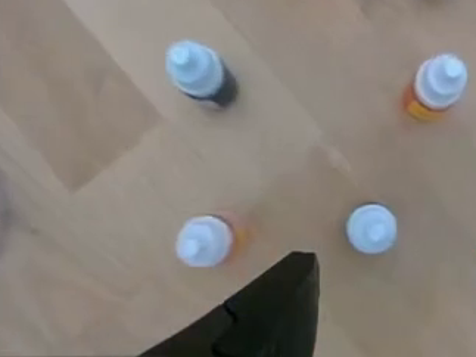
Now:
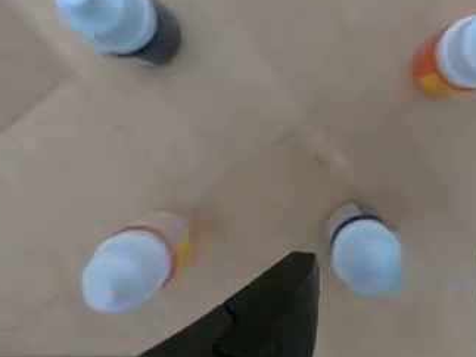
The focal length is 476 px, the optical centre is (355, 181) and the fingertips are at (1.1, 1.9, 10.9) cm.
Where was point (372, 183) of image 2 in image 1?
[377, 188]
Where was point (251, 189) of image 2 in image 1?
[288, 194]
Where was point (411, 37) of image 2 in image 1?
[400, 80]
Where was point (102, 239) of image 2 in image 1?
[182, 232]
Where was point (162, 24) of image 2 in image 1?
[227, 78]
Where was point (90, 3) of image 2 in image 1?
[188, 62]
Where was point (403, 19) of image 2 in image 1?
[393, 67]
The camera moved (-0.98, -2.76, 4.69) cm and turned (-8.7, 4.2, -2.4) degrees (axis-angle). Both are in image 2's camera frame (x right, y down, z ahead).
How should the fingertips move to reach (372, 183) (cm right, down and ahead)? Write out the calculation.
Match in image 1: (377, 188)
Lens distortion: small
Corrected for the turn = (377, 188) rotated by (8.7, -4.2, 2.4) degrees = (343, 116)
Parallax in y = 116 - 183 = -67 px
Pixels from centre = 116 - 181 = -65 px
Depth = (focal length × move down - pixels from centre × move ahead) / parallax = (476 × (-2.76) - (-65) × 4.69) / (-67) = (-1313.76 - (-304.85)) / (-67) = -1008.91 / (-67) = 15.1 cm
Right of the camera = (x - centre x) × depth / focal length = (372 - 355) × 15.1 / 476 = 0.5 cm
Down from the camera = (y - centre y) × depth / focal length = (183 - 181) × 15.1 / 476 = 0.1 cm
Offset = (right, down, depth) - fingertips = (0.5, 0.1, 15.1) - (1.1, 1.9, 10.9) = (-0.6, -1.8, 4.2) cm
Between the fingers? no
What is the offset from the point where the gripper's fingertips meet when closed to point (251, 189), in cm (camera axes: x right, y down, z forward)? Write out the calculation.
Match in image 1: (288, 194)
Lens distortion: small
Corrected for the turn = (288, 194) rotated by (8.7, -4.2, 2.4) degrees = (252, 117)
Parallax in y = 117 - 189 = -72 px
Pixels from centre = 117 - 181 = -64 px
Depth = (focal length × move down - pixels from centre × move ahead) / parallax = (476 × (-2.76) - (-64) × 4.69) / (-72) = (-1313.76 - (-300.16)) / (-72) = -1013.6 / (-72) = 14.1 cm
Right of the camera = (x - centre x) × depth / focal length = (251 - 355) × 14.1 / 476 = -3.1 cm
Down from the camera = (y - centre y) × depth / focal length = (189 - 181) × 14.1 / 476 = 0.2 cm
Offset = (right, down, depth) - fingertips = (-3.1, 0.2, 14.1) - (1.1, 1.9, 10.9) = (-4.2, -1.7, 3.2) cm
Between the fingers? no
